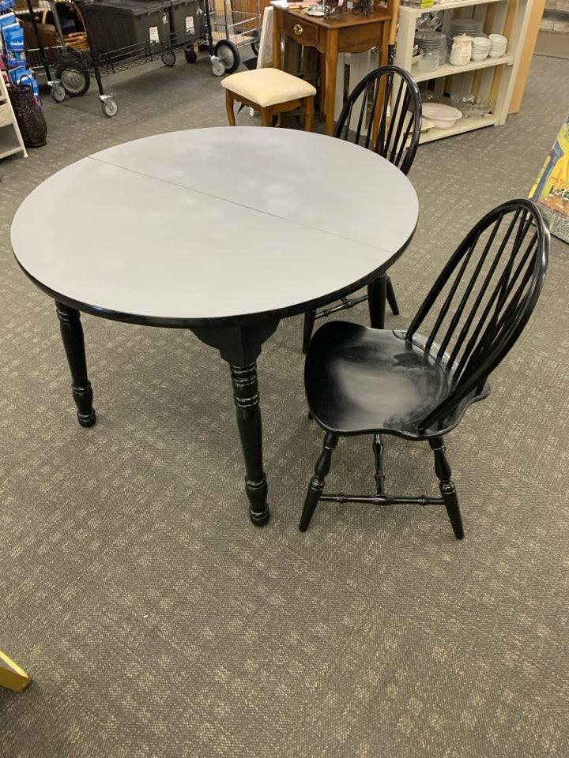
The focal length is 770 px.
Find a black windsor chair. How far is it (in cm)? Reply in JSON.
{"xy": [427, 361], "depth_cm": 209.6}
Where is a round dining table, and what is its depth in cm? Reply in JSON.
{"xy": [213, 246], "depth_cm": 191.2}
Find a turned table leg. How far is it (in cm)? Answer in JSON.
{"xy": [76, 362], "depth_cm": 234.5}
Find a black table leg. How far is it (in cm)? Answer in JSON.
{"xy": [245, 401], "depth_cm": 191.4}
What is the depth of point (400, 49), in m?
3.80
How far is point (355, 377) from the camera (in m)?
2.03
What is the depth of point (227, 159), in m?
2.29
